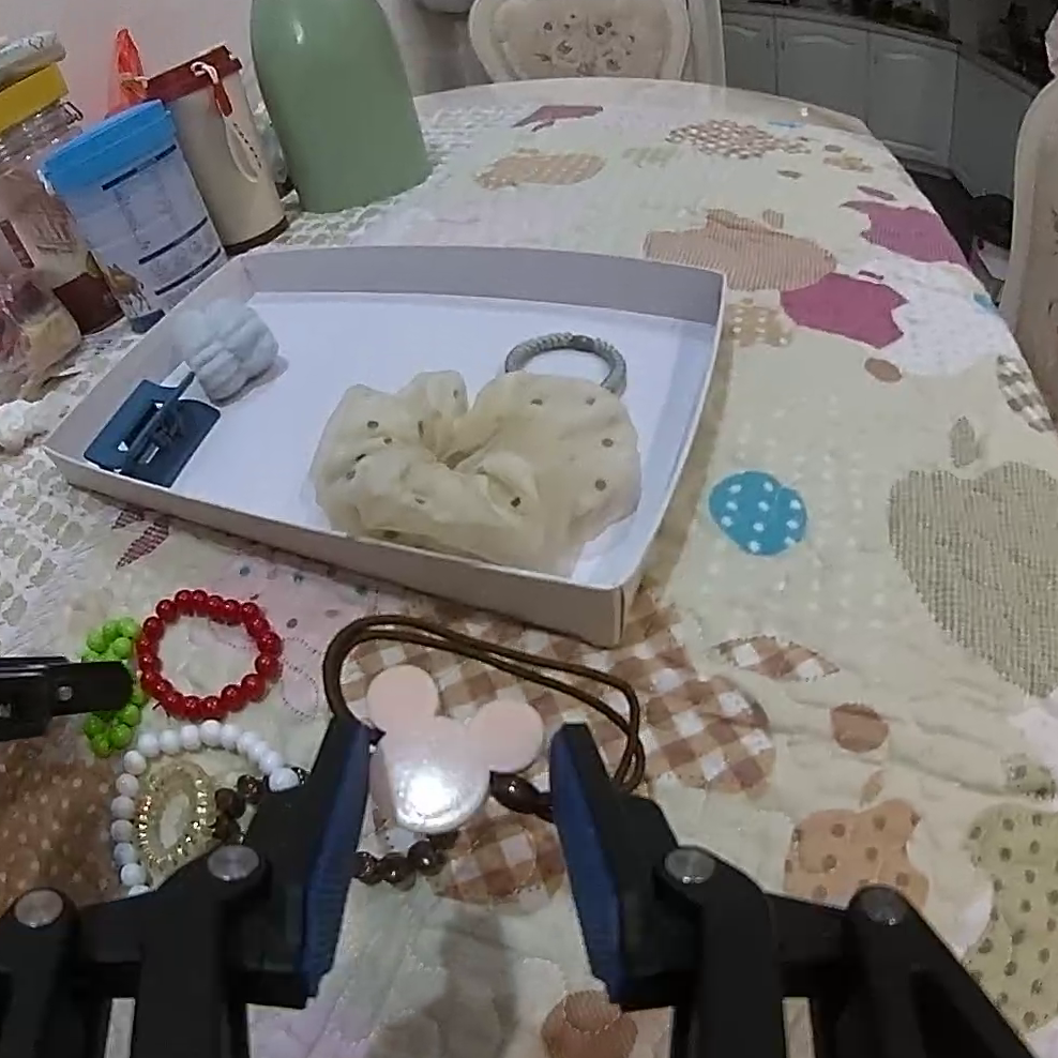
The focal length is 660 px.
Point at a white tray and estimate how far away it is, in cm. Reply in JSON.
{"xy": [410, 330], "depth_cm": 36.2}
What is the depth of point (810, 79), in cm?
201.6
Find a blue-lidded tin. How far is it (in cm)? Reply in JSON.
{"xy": [134, 203], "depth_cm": 37.8}
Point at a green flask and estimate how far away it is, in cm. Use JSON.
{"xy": [327, 75], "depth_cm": 42.9}
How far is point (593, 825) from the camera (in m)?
0.090
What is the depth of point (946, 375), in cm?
26.1
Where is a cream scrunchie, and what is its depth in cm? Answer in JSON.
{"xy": [482, 471], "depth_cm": 23.0}
